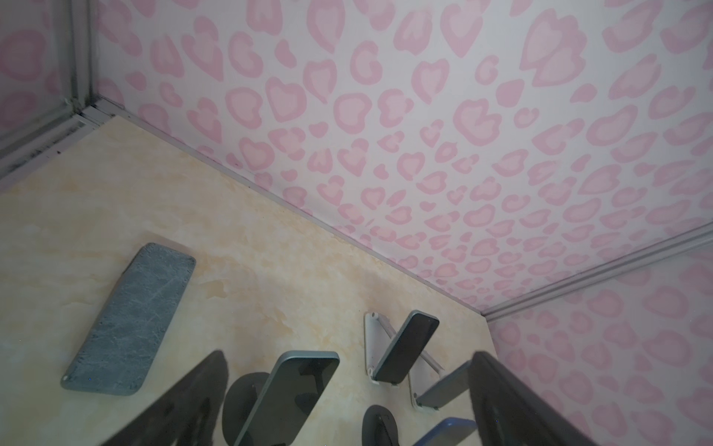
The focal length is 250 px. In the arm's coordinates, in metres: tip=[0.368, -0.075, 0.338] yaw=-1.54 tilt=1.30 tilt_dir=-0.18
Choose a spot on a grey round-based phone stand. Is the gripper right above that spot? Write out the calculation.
Grey round-based phone stand: at (241, 397)
Where the gripper would land: (174, 438)
Gap right in the image ≈ 0.062 m
Gap up in the image ≈ 0.044 m
Image right, in the arm's axes = (cos(yaw), sin(yaw)) = (cos(-1.54), sin(-1.54)) = (0.031, -1.000)
Image up, in the arm's axes = (-sin(yaw), cos(yaw)) = (1.000, 0.031)
Move = gap right × image right + gap up × image up = 0.062 × (0.031, -1.000) + 0.044 × (1.000, 0.031) = (0.046, -0.061) m
Target = tip + move = (0.368, -0.075) + (0.046, -0.061) = (0.414, -0.136) m
Distance to move = √(0.046² + (-0.061)²) = 0.076 m
Lined up (within 0.02 m)? 0.076 ≥ 0.02, so no
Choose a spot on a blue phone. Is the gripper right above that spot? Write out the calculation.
Blue phone: at (451, 431)
Where the gripper would land: (174, 438)
Gap right in the image ≈ 0.304 m
Gap up in the image ≈ 0.012 m
Image right, in the arm's axes = (cos(yaw), sin(yaw)) = (cos(-1.54), sin(-1.54)) = (0.031, -1.000)
Image up, in the arm's axes = (-sin(yaw), cos(yaw)) = (1.000, 0.031)
Move = gap right × image right + gap up × image up = 0.304 × (0.031, -1.000) + 0.012 × (1.000, 0.031) = (0.021, -0.304) m
Target = tip + move = (0.368, -0.075) + (0.021, -0.304) = (0.389, -0.379) m
Distance to move = √(0.021² + (-0.304)²) = 0.305 m
Lined up (within 0.02 m)? 0.305 ≥ 0.02, so no
